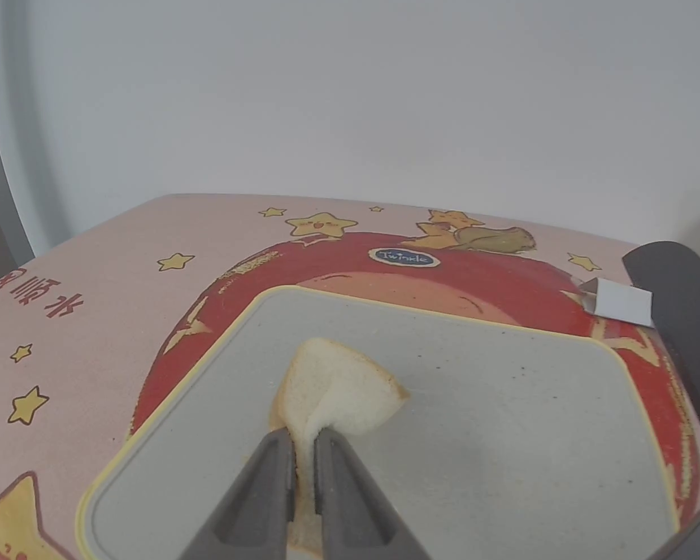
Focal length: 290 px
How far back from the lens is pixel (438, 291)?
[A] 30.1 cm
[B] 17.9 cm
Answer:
A
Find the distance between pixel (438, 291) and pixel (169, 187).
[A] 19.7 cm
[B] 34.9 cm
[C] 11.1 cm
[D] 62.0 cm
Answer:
D
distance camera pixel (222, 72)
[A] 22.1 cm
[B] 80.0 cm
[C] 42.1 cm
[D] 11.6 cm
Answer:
C
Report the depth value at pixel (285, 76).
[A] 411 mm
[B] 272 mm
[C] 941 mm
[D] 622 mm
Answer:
A
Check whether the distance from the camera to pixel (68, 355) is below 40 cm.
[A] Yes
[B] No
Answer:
A
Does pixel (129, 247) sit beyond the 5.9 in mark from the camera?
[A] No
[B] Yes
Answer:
B
